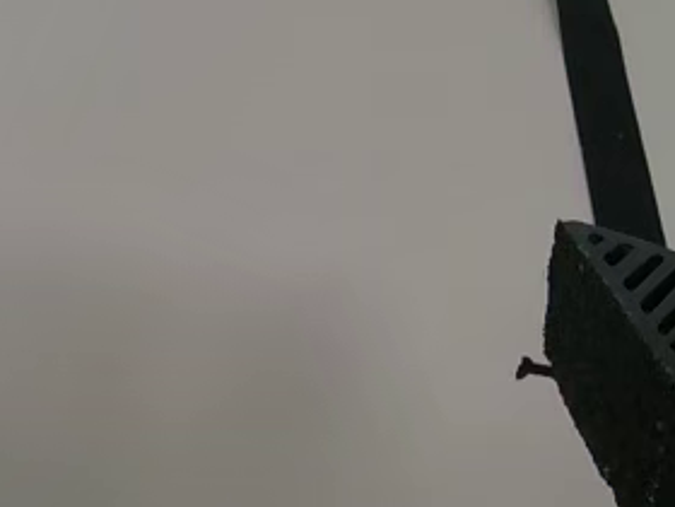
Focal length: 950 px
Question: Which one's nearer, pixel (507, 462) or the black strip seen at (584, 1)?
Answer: pixel (507, 462)

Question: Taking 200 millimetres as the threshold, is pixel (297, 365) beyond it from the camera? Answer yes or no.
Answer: yes

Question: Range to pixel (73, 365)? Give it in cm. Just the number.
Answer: 30.5

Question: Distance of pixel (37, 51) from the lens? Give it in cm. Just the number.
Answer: 39.4

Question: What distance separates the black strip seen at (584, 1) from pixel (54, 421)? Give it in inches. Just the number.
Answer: 11.4

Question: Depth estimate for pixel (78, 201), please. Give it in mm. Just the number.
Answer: 346

